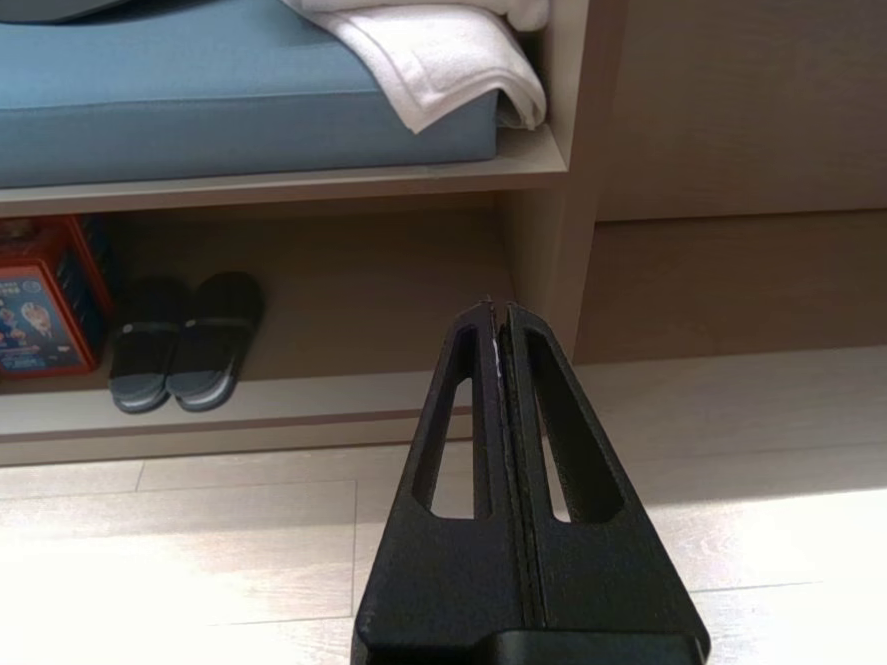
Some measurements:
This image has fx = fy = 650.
What distance separates the slipper at (227, 304) from the camera in centimetres? Tell me briefly.
101.6 cm, roughly.
For a 4 cm opening, is the slipper at (227, 304) narrow enough?
no
